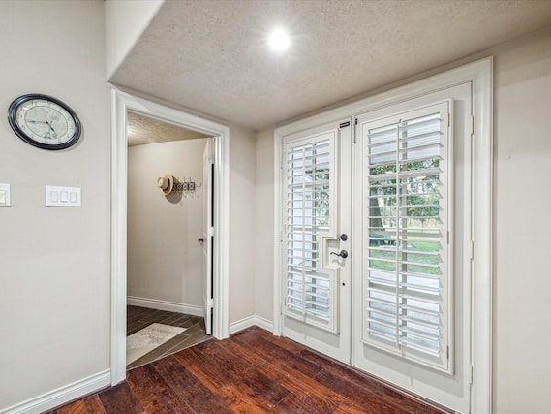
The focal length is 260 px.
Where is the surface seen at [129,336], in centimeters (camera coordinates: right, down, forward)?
(-147, 130, 263)

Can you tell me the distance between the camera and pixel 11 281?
5.08 ft

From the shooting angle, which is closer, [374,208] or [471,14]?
[471,14]

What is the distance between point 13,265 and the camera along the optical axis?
1553mm

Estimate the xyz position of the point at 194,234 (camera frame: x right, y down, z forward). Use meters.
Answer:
(-1.04, 0.35, 3.34)

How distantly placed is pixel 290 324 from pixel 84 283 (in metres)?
1.74

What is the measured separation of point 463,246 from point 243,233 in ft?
6.40

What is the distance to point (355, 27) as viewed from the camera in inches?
50.9

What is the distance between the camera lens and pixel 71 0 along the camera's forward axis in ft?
5.76

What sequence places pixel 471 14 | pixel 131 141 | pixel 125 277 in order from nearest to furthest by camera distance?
pixel 471 14 → pixel 125 277 → pixel 131 141

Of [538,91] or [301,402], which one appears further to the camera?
[301,402]

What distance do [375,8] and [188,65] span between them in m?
1.13

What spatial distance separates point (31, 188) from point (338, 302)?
2274 mm

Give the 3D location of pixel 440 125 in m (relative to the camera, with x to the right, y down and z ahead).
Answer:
(1.04, -0.51, 1.60)

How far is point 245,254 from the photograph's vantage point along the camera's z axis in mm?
2820

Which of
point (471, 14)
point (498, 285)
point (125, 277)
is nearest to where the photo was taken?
point (471, 14)

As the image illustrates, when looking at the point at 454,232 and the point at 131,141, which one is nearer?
the point at 454,232

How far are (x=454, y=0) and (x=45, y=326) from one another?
284 cm

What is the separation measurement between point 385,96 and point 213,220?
1.90 m

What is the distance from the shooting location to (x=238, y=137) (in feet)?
9.03

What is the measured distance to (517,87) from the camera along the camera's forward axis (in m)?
1.37

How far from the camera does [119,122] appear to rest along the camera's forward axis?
6.36 feet

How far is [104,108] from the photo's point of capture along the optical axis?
1.88 meters
